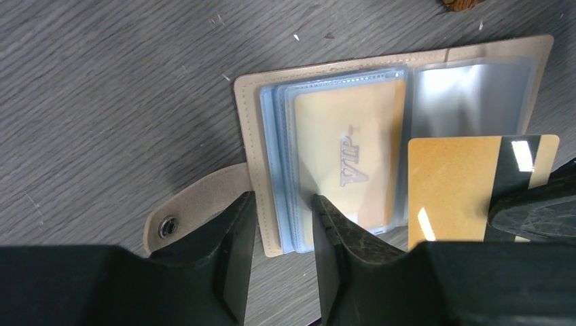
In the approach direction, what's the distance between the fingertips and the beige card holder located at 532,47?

Roughly 6.7 cm.

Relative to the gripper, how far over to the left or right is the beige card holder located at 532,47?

13.6 cm right.

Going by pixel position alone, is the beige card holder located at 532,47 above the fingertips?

Yes.

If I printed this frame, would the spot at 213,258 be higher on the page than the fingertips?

No.

